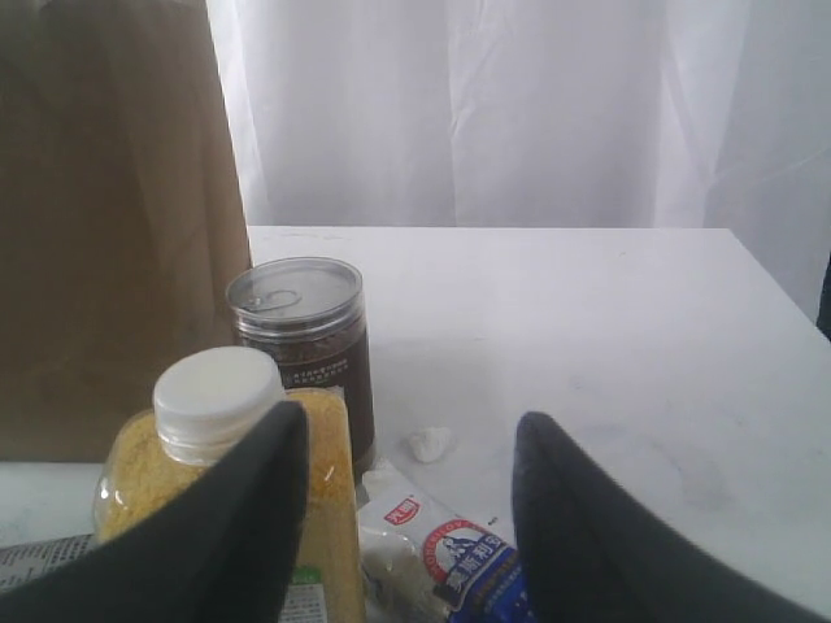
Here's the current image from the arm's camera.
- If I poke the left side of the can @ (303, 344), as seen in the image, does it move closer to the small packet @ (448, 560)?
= yes
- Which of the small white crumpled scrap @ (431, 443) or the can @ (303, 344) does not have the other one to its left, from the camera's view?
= the can
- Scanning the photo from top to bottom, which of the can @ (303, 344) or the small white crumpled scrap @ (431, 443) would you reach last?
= the small white crumpled scrap
